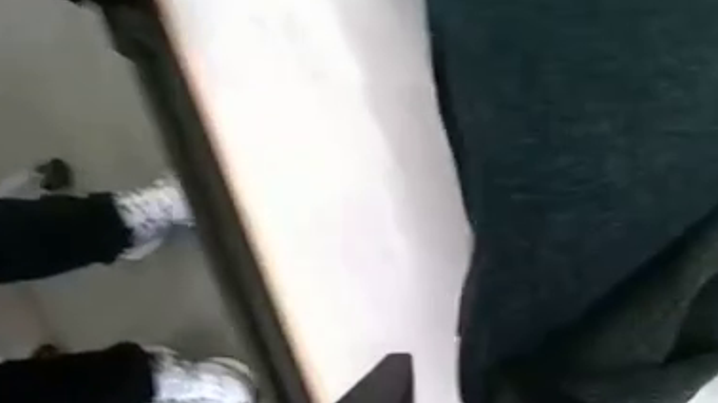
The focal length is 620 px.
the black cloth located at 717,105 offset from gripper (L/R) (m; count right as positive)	0.067
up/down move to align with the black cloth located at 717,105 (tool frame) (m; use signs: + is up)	0.042
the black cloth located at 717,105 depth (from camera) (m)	0.146
